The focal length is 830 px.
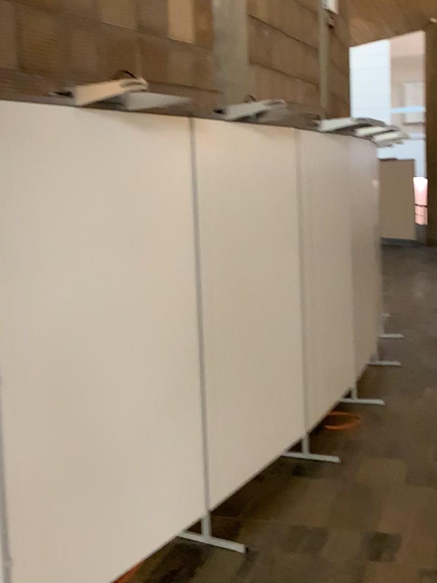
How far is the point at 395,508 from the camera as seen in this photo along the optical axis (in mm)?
4087

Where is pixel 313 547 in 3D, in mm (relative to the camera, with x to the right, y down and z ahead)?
(422, 1134, 3730)

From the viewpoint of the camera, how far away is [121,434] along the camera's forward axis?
329 cm

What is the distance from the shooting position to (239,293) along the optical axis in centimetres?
414

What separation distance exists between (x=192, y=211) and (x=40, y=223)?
100cm

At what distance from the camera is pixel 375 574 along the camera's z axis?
345 centimetres

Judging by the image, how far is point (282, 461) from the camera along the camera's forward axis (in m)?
4.76

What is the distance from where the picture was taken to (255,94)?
186 inches

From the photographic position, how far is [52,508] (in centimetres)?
295

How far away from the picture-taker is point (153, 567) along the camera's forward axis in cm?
353

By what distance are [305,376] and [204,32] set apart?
2090mm

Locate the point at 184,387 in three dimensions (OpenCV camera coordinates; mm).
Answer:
(-149, 423, 3694)

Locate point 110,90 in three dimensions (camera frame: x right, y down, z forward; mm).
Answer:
(-399, -741, 3040)

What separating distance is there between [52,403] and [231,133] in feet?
5.57

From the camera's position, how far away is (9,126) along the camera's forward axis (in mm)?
2699
